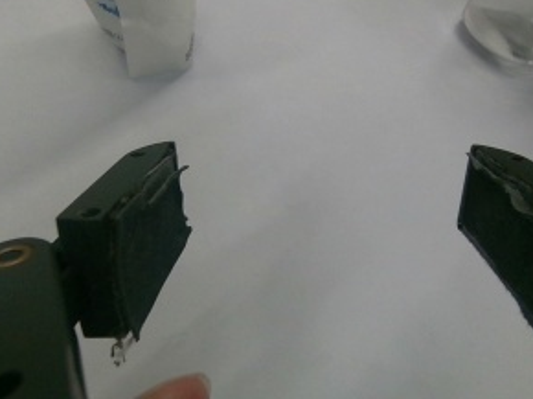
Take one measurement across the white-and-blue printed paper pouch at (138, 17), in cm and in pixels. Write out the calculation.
Actual span ≈ 4.7 cm
Edges: (94, 17), (193, 17)
Span in pixels = 193 − 94 = 99 px
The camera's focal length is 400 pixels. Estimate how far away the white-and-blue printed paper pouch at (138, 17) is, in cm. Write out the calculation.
Distance from the camera = focal length × actual span / span in pixels = 400 × 4.7 / 99 = 19.0 cm
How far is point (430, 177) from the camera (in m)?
0.212
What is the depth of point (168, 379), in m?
0.136
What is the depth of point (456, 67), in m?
0.276
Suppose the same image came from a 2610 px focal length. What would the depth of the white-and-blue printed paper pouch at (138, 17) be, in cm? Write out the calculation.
Distance from the camera = focal length × actual span / span in pixels = 2610 × 4.7 / 99 = 123.9 cm
